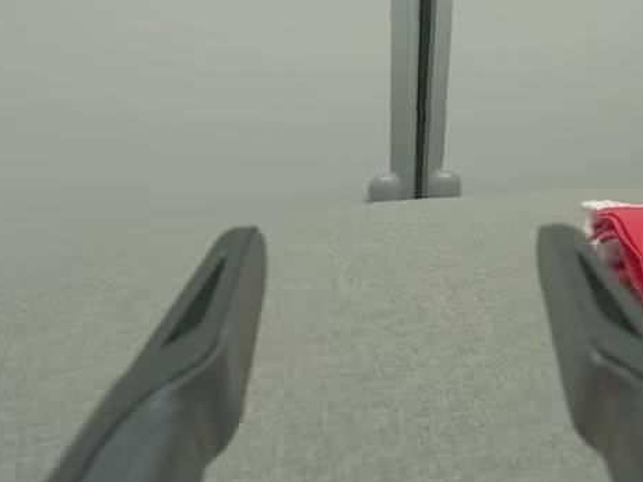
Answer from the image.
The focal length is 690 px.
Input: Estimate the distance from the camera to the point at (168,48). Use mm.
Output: Looks like 702 millimetres.
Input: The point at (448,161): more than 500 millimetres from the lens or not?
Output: yep
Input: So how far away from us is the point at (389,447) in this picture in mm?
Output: Depth: 256 millimetres.
